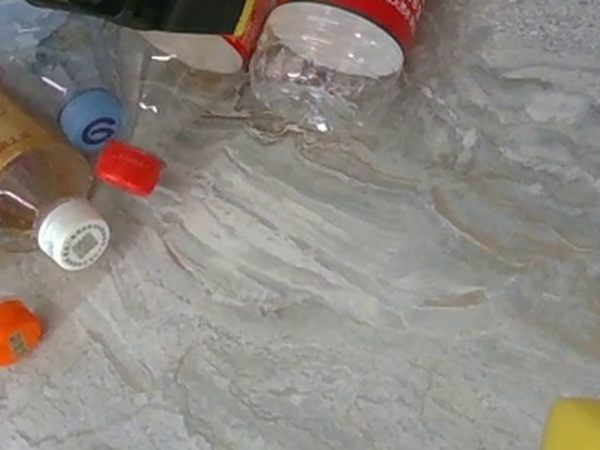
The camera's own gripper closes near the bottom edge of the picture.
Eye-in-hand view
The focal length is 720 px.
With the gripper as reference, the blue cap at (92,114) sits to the left.
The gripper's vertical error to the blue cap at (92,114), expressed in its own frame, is 58 mm down.
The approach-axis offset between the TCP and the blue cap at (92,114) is 273 mm.
